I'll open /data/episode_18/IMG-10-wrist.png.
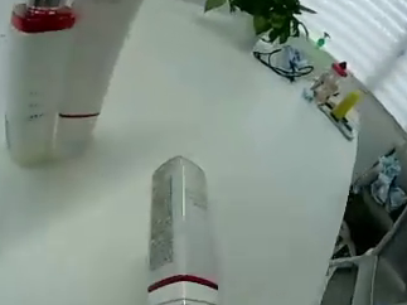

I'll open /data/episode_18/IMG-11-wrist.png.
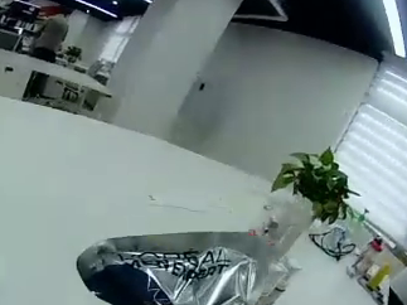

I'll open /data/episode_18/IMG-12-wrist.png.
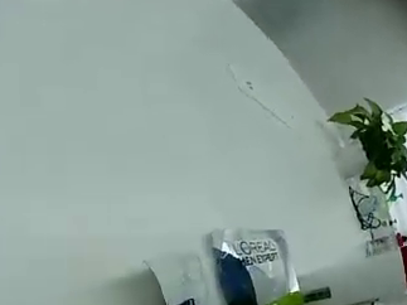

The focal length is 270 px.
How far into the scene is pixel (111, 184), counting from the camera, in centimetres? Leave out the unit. 13.4
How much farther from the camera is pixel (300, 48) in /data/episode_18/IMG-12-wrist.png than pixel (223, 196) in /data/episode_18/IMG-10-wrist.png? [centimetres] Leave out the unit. 244.1
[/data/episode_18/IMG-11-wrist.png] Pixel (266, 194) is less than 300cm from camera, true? Yes
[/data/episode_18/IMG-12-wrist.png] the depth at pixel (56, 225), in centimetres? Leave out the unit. 10.0
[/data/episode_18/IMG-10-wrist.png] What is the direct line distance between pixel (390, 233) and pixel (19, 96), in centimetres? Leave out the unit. 94.3
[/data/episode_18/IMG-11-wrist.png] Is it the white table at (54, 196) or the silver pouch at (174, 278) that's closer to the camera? silver pouch
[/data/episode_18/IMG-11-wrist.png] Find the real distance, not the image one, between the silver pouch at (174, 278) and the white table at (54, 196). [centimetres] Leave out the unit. 36.0
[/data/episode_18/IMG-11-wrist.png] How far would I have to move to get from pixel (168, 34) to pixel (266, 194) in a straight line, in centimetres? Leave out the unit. 206.1
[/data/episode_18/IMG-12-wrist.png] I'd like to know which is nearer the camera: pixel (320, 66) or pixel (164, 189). pixel (164, 189)
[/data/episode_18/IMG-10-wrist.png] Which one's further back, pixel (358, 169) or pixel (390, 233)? pixel (358, 169)
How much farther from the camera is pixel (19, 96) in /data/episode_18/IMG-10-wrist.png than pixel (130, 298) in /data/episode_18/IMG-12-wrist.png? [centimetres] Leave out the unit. 4.2
